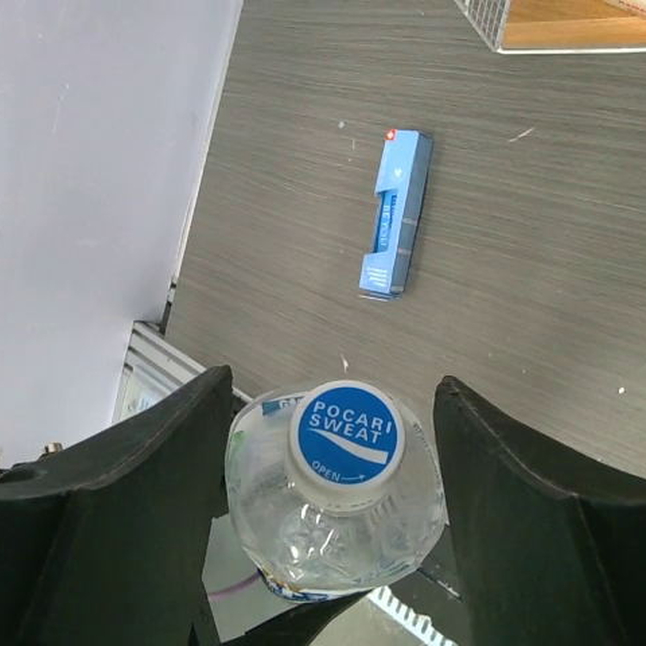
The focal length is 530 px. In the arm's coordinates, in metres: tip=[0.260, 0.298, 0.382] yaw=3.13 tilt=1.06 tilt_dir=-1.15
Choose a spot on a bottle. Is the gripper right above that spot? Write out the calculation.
Bottle: at (335, 501)
Going straight down, the gripper lands at: (329, 386)
Offset right in the image ≈ 0.009 m
Offset up in the image ≈ -0.029 m
Image right, in the arm's axes = (cos(yaw), sin(yaw)) = (cos(3.13), sin(3.13)) = (-1.000, 0.012)
Image up, in the arm's axes = (-sin(yaw), cos(yaw)) = (-0.012, -1.000)
Move = offset right × image right + offset up × image up = 0.009 × (-1.000, 0.012) + (-0.029) × (-0.012, -1.000) = (-0.009, 0.029) m
Target = tip + move = (0.260, 0.298) + (-0.009, 0.029) = (0.251, 0.327) m
Distance to move = √((-0.009)² + 0.029²) = 0.030 m
Lined up (within 0.02 m)? 0.030 ≥ 0.02, so no
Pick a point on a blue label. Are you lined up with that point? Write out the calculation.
Blue label: at (347, 427)
Going straight down, the gripper lands at: (329, 386)
Offset right in the image ≈ 0.013 m
Offset up in the image ≈ -0.010 m
Image right, in the arm's axes = (cos(yaw), sin(yaw)) = (cos(3.13), sin(3.13)) = (-1.000, 0.012)
Image up, in the arm's axes = (-sin(yaw), cos(yaw)) = (-0.012, -1.000)
Move = offset right × image right + offset up × image up = 0.013 × (-1.000, 0.012) + (-0.010) × (-0.012, -1.000) = (-0.013, 0.010) m
Target = tip + move = (0.260, 0.298) + (-0.013, 0.010) = (0.247, 0.308) m
Distance to move = √((-0.013)² + 0.010²) = 0.016 m
Lined up (within 0.02 m)? 0.016 < 0.02, so yes
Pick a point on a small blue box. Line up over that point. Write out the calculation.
Small blue box: at (405, 162)
Going straight down, the gripper lands at: (329, 386)
Offset right in the image ≈ -0.159 m (as if seen from straight overhead; perspective puts the point's pixel right of the landing spot)
Offset up in the image ≈ 0.189 m
Image right, in the arm's axes = (cos(yaw), sin(yaw)) = (cos(3.13), sin(3.13)) = (-1.000, 0.012)
Image up, in the arm's axes = (-sin(yaw), cos(yaw)) = (-0.012, -1.000)
Move = offset right × image right + offset up × image up = -0.159 × (-1.000, 0.012) + 0.189 × (-0.012, -1.000) = (0.157, -0.191) m
Target = tip + move = (0.260, 0.298) + (0.157, -0.191) = (0.417, 0.107) m
Distance to move = √(0.157² + (-0.191)²) = 0.247 m
Lined up before the move (within 0.02 m)? 0.247 ≥ 0.02, so no
